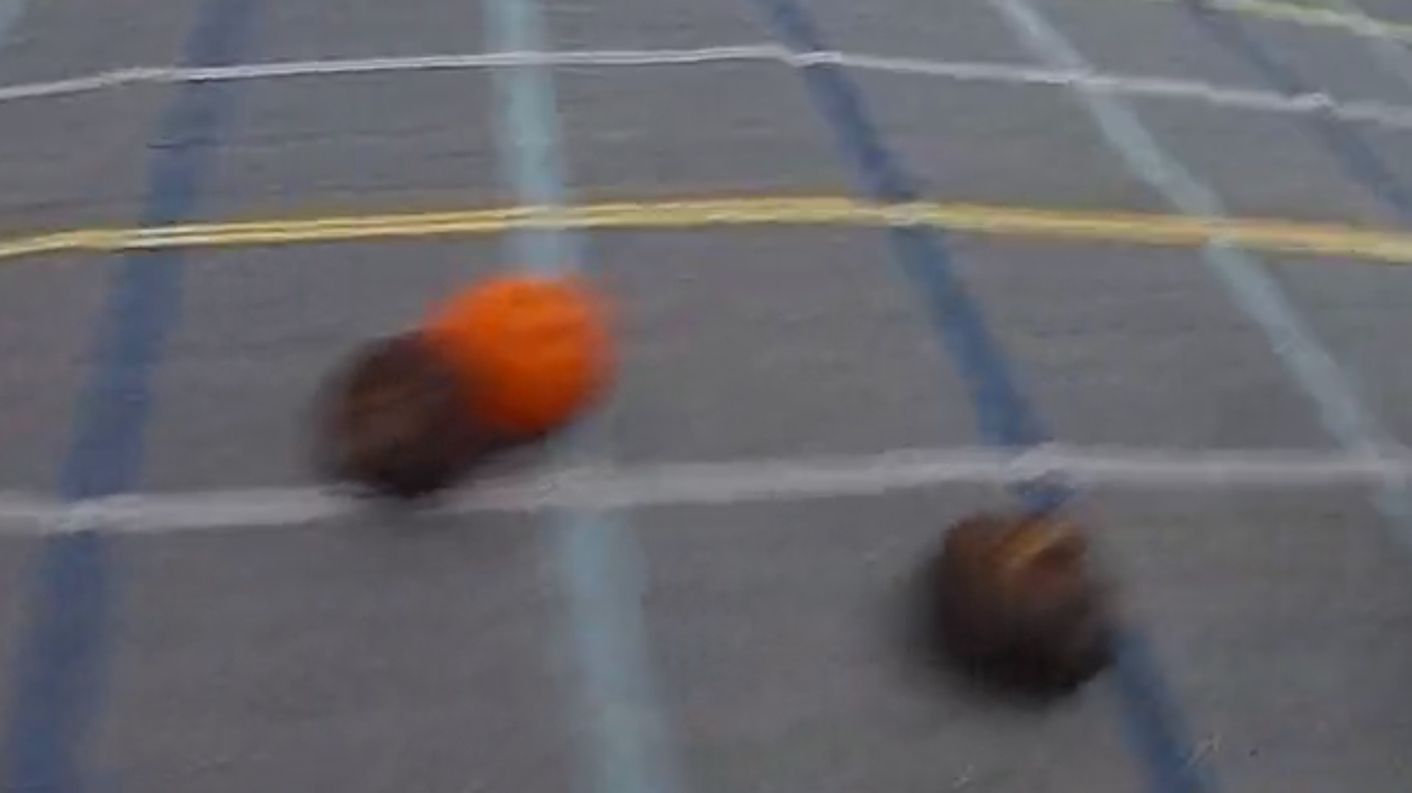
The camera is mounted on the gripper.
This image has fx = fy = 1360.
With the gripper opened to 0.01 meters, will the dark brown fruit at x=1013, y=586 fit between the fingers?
no
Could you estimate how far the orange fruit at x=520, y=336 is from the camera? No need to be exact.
0.28 meters
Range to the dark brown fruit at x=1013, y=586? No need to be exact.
0.24 meters
